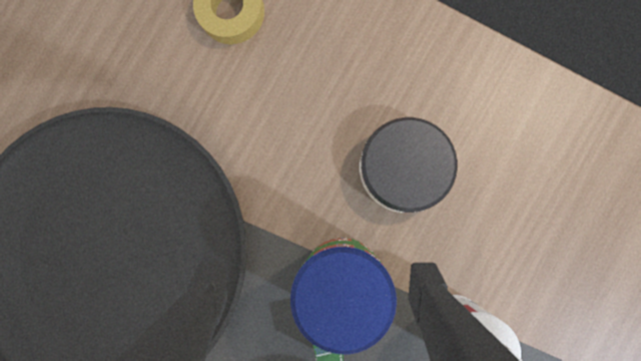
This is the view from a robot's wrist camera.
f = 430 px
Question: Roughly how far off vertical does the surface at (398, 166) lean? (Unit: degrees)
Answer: 90 deg

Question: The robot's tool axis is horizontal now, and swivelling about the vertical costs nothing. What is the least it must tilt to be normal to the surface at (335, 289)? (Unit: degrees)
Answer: 90 deg

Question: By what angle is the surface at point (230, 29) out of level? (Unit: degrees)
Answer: 0 deg

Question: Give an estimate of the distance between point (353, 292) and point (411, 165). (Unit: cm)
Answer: 13.3 centimetres

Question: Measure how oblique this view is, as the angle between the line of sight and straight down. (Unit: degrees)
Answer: 5 deg

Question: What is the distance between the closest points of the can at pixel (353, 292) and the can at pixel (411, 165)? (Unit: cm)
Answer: 3.9 centimetres

